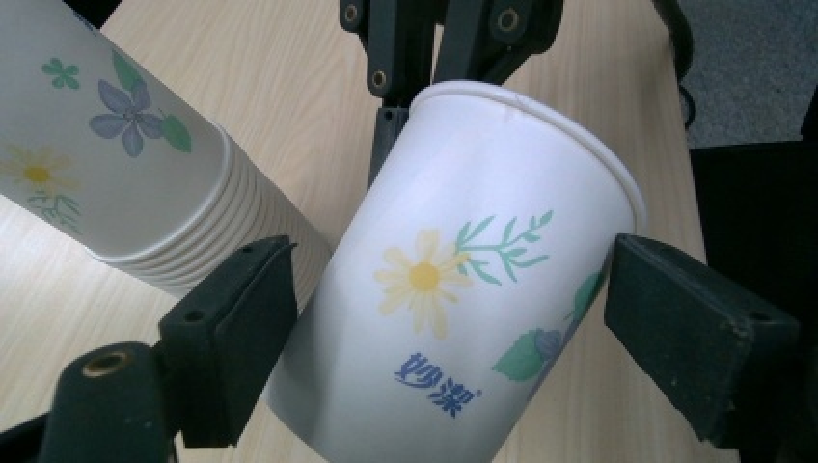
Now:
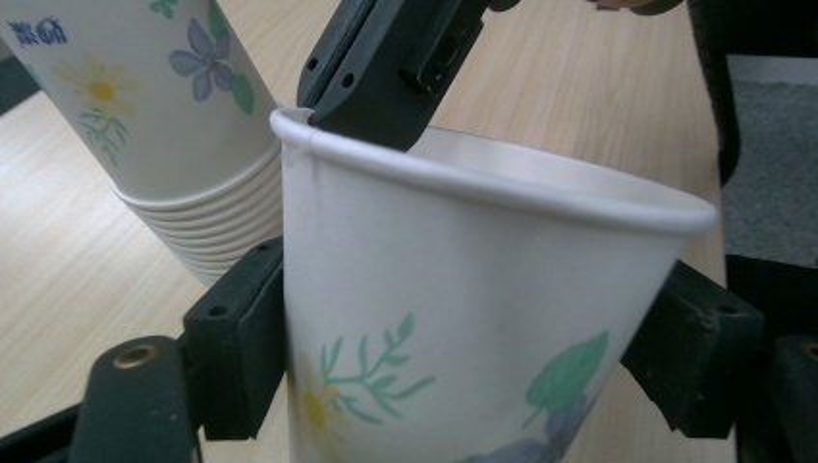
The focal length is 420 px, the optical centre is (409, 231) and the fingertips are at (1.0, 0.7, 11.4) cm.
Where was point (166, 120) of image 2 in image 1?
[110, 182]
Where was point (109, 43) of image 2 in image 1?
[27, 130]
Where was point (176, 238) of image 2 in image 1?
[166, 279]
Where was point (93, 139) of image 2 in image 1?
[49, 217]
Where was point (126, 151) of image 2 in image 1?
[83, 220]
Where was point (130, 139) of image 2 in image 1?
[82, 209]
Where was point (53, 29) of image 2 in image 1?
out of view
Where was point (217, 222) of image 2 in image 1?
[200, 253]
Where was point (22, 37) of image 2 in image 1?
out of view
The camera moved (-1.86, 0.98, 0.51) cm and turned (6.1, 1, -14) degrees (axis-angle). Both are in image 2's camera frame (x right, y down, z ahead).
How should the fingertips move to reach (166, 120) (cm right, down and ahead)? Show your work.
In image 1: (110, 182)
Lens distortion: small
With the camera's turn undone = (110, 182) rotated by (-6.1, -1, 14) degrees = (119, 155)
Shift in x = 119 − 166 = -47 px
Pixels from centre = 119 − 409 = -290 px
Depth = (focal length × move right − pixels from centre × move ahead) / shift = (420 × (-1.86) − (-290) × 0.51) / (-47) = (-781.2 − (-147.9)) / (-47) = -633.3 / (-47) = 13.5 cm
Right of the camera = (x − centre x) × depth / focal length = (166 − 409) × 13.5 / 420 = -7.8 cm
Down from the camera = (y − centre y) × depth / focal length = (120 − 231) × 13.5 / 420 = -3.6 cm
Offset = (right, down, depth) − fingertips = (-7.8, -3.6, 13.5) − (1.0, 0.7, 11.4) = (-8.8, -4.3, 2.1) cm
Would the fingertips close on that exact spot? no
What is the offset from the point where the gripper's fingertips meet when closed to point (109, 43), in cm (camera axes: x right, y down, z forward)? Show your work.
In image 1: (27, 130)
Lens distortion: small
With the camera's turn undone = (27, 130) rotated by (-6.1, -1, 14) degrees = (56, 87)
Shift in x = 56 − 109 = -53 px
Pixels from centre = 56 − 409 = -353 px
Depth = (focal length × move right − pixels from centre × move ahead) / shift = (420 × (-1.86) − (-353) × 0.51) / (-53) = (-781.2 − (-180.03)) / (-53) = -601.17 / (-53) = 11.3 cm
Right of the camera = (x − centre x) × depth / focal length = (109 − 409) × 11.3 / 420 = -8.1 cm
Down from the camera = (y − centre y) × depth / focal length = (43 − 231) × 11.3 / 420 = -5.1 cm
Offset = (right, down, depth) − fingertips = (-8.1, -5.1, 11.3) − (1.0, 0.7, 11.4) = (-9.1, -5.8, -0.1) cm
Would the fingertips close on that exact spot? no
